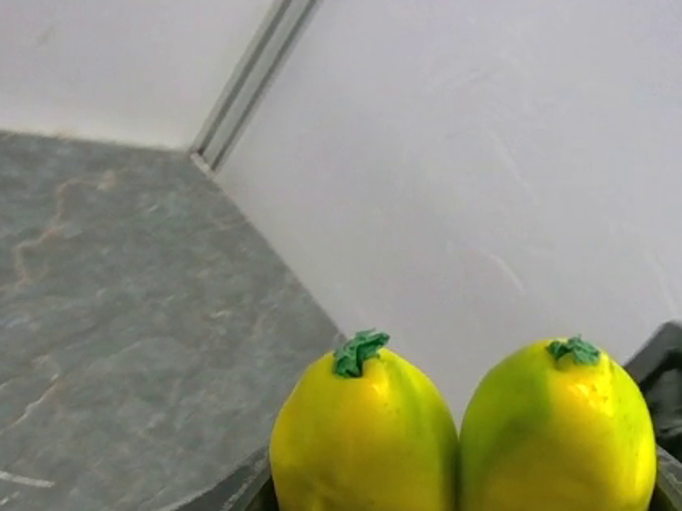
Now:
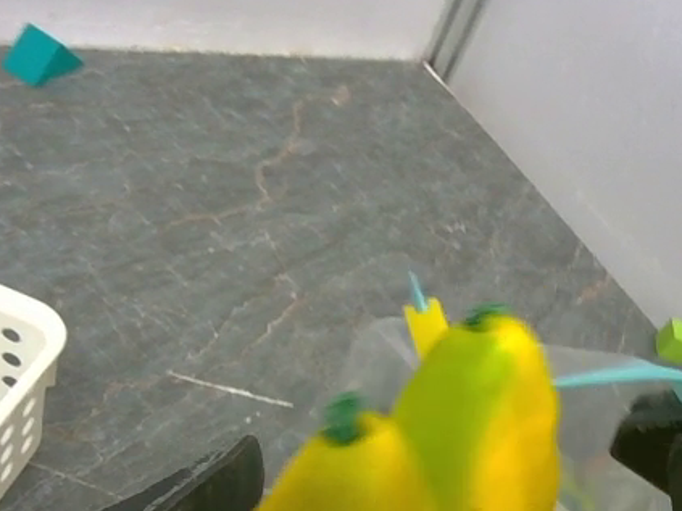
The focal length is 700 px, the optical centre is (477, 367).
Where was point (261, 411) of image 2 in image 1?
[19, 492]
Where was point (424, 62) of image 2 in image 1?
[193, 153]
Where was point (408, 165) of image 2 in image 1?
[175, 252]
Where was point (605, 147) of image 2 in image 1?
[361, 247]
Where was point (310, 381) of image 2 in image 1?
[72, 461]
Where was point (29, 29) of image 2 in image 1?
out of view
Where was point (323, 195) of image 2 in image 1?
[86, 279]
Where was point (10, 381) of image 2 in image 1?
out of view
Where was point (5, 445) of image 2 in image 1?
out of view
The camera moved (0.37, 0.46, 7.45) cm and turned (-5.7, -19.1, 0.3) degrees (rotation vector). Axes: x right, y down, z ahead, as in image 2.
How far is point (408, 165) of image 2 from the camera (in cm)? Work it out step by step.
Same point in image 1: (175, 252)
Lens distortion: small
With the camera's turn undone = (175, 252) rotated by (5.7, 19.1, -0.3) degrees = (421, 192)
Disparity in y = 192 - 165 = 27 px
Pixels from centre = 192 - 367 = -175 px
Depth = (focal length · move down - pixels from centre · move ahead) / disparity = (700 · 0.46 - (-175) · 7.45) / 27 = (322 - (-1303.75)) / 27 = 1625.75 / 27 = 60.2 cm
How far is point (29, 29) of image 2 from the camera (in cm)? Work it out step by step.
Same point in image 1: out of view, so can't triangulate
Depth ≈ 46.2 cm
